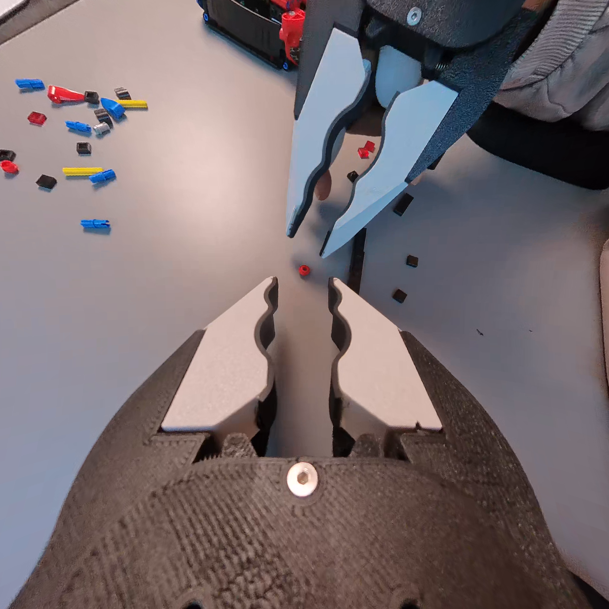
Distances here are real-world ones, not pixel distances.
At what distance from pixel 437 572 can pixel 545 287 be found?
0.261 m

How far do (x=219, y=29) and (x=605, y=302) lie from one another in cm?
43.5

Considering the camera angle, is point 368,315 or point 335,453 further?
point 335,453

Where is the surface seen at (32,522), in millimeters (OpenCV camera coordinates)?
(-123, 98, 115)

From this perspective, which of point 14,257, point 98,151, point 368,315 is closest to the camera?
point 368,315

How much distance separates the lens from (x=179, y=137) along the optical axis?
205 mm

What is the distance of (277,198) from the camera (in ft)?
0.660

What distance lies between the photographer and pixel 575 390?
18.7cm

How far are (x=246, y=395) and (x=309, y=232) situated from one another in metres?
0.150

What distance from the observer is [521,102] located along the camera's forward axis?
8.53 inches

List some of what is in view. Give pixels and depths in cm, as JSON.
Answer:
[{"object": "small red bush", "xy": [304, 270], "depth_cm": 18.3}]

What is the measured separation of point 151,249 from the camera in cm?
16.9

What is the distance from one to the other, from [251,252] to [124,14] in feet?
0.919

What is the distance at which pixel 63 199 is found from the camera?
17.1cm

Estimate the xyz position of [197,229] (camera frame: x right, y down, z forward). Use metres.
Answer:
(-0.075, -0.053, 0.180)

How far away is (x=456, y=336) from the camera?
186 millimetres

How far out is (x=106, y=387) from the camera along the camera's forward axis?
0.454ft

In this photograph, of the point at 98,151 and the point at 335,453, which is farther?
the point at 98,151
